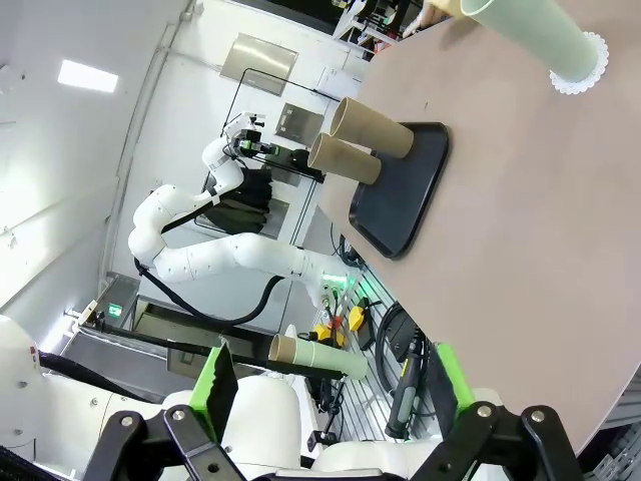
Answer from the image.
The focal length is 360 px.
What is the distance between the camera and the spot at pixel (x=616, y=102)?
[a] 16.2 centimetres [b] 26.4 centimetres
b
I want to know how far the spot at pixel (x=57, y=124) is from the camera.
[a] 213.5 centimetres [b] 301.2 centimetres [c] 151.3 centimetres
a
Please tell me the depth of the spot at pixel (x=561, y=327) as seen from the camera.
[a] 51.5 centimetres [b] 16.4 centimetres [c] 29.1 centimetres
c
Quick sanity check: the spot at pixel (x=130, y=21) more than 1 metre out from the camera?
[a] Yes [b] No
a
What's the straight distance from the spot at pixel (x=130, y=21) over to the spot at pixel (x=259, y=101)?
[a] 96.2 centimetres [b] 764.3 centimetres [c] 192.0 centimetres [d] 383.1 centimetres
c
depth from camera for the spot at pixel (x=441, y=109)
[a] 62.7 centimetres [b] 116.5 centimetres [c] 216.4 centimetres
a
